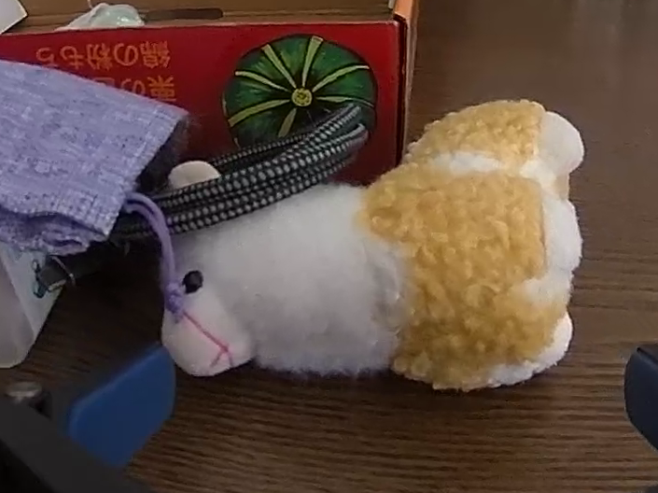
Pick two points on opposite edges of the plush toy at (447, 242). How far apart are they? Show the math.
Real size ≈ 9.8 cm
Edge pixels: (207, 230), (579, 250)
Apparent size = sqrt((579 - 207)^2 + (250 - 230)^2) = 373 px
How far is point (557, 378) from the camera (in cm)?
19.6
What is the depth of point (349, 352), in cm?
17.4
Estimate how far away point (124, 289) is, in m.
0.224
